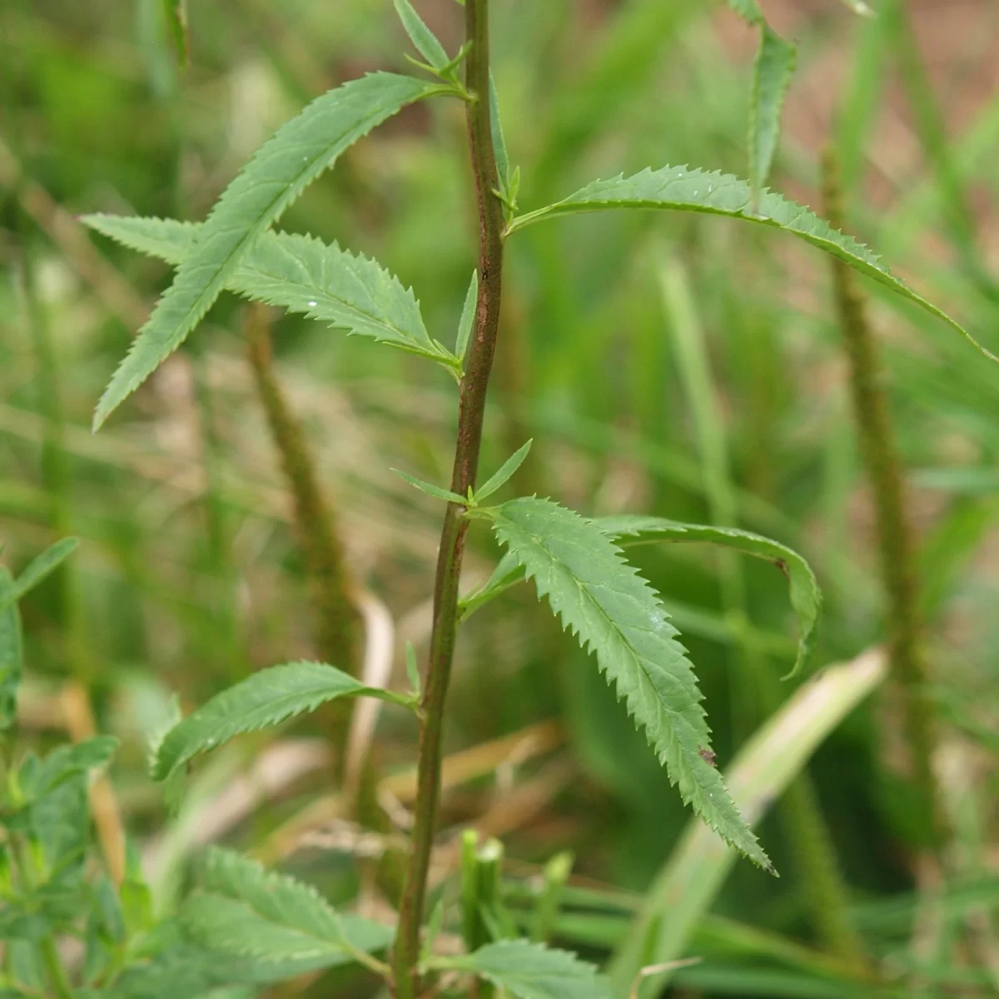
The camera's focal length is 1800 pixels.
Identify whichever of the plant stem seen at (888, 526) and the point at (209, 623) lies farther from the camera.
The point at (209, 623).

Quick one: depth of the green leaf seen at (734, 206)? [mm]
188 mm.

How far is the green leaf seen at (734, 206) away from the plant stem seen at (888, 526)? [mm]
162 mm.

